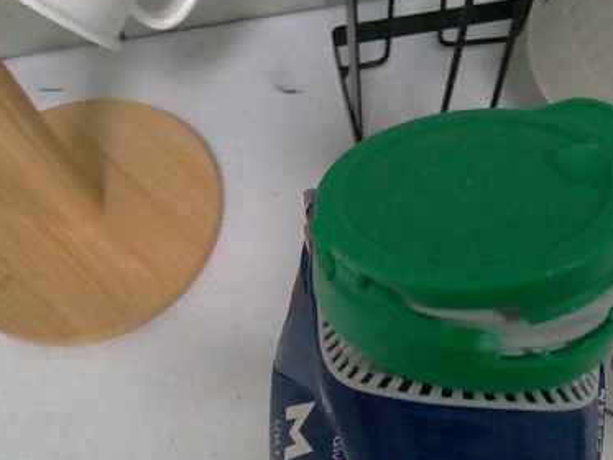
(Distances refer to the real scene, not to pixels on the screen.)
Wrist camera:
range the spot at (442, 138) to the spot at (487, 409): 3 centimetres
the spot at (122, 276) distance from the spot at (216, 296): 4 centimetres
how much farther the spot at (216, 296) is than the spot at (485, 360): 24 centimetres
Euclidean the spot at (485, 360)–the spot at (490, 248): 1 centimetre
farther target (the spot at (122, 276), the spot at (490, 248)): the spot at (122, 276)
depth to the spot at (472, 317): 6 centimetres
